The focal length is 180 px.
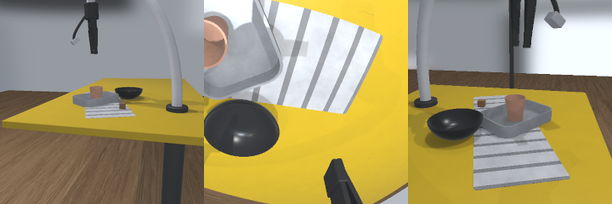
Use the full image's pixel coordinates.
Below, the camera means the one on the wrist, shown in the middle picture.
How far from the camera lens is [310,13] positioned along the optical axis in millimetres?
281

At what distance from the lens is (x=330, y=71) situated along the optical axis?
358 millimetres

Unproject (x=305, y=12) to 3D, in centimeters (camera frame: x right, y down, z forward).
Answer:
(0.4, -14.5, 27.8)

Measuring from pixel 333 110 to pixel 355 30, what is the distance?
0.186 meters

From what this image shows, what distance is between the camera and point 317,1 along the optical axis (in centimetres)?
27.1

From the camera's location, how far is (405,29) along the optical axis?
332 mm

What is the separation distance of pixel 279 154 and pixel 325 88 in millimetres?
233

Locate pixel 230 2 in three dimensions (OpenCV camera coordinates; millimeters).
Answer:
(-108, -156, 237)

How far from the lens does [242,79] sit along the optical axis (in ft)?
1.064

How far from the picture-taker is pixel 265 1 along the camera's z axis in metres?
0.252

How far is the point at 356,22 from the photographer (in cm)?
30.7

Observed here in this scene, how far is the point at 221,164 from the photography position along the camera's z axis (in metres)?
0.478
